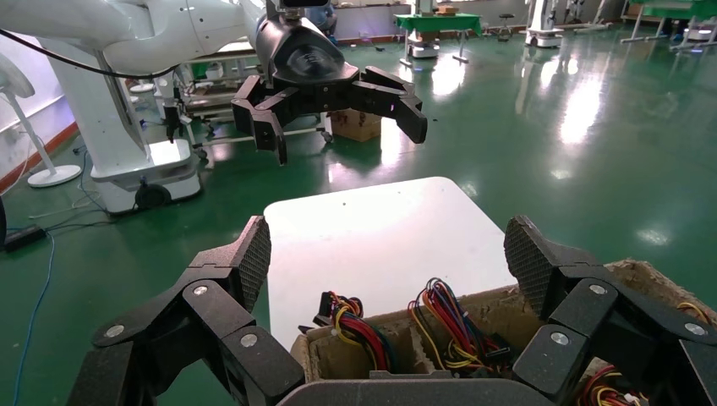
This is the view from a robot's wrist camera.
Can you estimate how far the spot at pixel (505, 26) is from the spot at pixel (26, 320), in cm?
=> Roughly 730.9 centimeters
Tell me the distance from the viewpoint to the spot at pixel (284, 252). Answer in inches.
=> Roughly 34.6 inches
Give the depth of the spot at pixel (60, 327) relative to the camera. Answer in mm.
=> Roughly 1591 millimeters
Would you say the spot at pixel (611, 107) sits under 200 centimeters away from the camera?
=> Nope
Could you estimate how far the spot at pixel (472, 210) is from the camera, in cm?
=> Roughly 100.5 centimeters
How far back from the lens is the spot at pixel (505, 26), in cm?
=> Roughly 647.2 centimeters
